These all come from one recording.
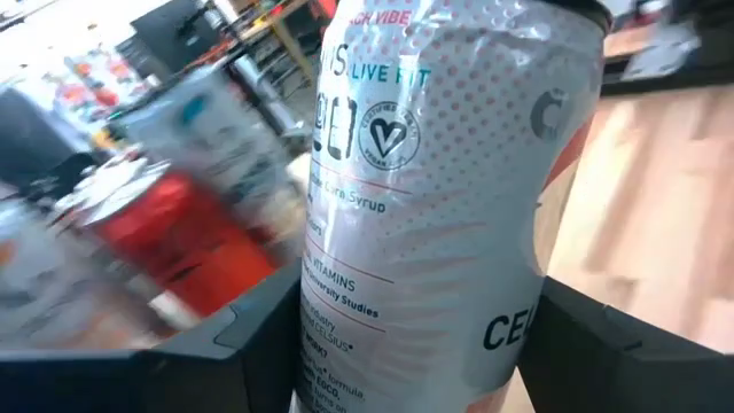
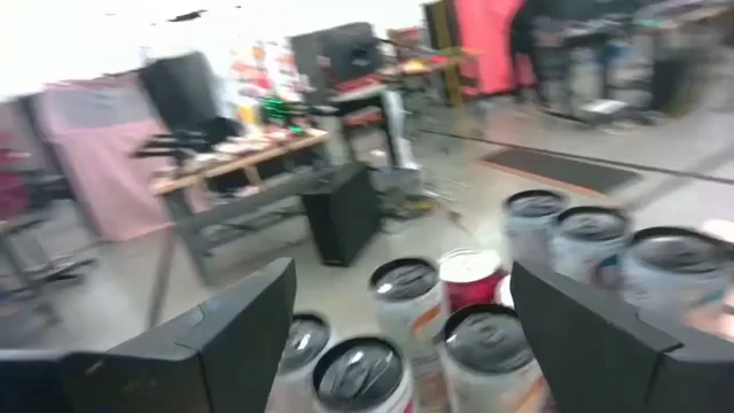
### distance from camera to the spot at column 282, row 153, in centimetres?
272 cm

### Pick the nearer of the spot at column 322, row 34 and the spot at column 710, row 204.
the spot at column 710, row 204

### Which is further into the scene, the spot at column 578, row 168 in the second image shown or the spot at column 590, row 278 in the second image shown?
the spot at column 578, row 168 in the second image shown

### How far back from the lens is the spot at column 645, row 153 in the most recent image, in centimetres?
282 cm

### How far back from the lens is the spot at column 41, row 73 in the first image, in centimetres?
333 cm

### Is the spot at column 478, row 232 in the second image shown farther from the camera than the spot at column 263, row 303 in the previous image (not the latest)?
yes

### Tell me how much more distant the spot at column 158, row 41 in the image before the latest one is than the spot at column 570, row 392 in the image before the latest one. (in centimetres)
254 cm

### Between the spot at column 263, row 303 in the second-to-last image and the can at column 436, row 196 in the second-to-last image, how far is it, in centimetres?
4 cm

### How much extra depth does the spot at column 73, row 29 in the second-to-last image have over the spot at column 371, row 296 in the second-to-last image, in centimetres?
337 cm

